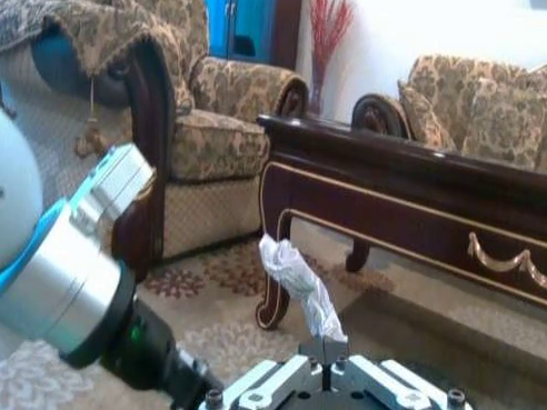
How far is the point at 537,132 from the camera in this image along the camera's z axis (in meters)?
1.988

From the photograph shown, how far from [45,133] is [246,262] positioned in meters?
0.858

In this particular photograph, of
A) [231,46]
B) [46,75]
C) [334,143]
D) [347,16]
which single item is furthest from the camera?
[231,46]

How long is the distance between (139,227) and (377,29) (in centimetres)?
236.7

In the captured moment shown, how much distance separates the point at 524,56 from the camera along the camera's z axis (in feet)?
7.656

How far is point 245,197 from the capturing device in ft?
5.629

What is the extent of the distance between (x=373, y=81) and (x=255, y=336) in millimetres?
2288

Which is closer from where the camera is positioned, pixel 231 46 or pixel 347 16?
pixel 347 16

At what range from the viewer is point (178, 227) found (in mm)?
1419

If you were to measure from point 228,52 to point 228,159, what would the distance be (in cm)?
207.9

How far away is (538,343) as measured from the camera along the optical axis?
1.299m

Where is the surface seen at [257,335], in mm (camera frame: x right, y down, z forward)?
(-48, 306, 1118)

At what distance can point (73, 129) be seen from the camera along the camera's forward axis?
1357mm

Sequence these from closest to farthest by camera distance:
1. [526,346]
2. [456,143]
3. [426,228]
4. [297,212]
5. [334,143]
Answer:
[426,228]
[334,143]
[297,212]
[526,346]
[456,143]

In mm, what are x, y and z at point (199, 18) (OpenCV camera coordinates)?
(-405, -780, 2101)

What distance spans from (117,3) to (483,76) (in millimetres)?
2087

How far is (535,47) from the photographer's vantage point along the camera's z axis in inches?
90.37

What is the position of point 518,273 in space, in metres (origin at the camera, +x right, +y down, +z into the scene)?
(0.535, 0.112, 0.733)

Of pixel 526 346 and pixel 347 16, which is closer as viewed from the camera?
pixel 526 346

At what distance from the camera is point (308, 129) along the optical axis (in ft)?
3.201

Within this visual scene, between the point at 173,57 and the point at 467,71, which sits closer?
the point at 173,57

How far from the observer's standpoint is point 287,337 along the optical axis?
1123 mm

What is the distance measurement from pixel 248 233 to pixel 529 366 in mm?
1243
